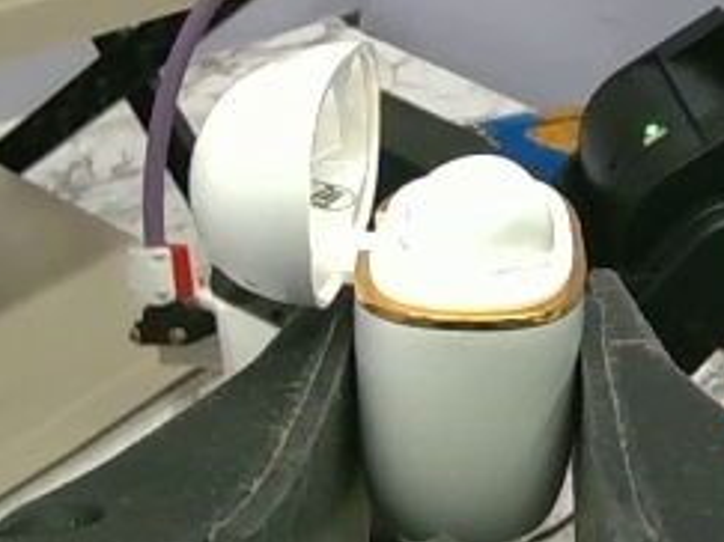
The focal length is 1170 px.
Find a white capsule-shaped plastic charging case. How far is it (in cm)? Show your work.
Position in the image: (472, 263)
Endpoints: (278, 63), (558, 488)
Apparent size = √((558 − 278)² + (488 − 63)²) = 509 px
Actual size ≈ 5.1 cm
Distance = focal length × actual size / apparent size = 1170 × 5.1 / 509 = 11.7 cm
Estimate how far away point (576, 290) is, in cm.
11.2
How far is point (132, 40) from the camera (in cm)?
61.8
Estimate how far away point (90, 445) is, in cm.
55.1
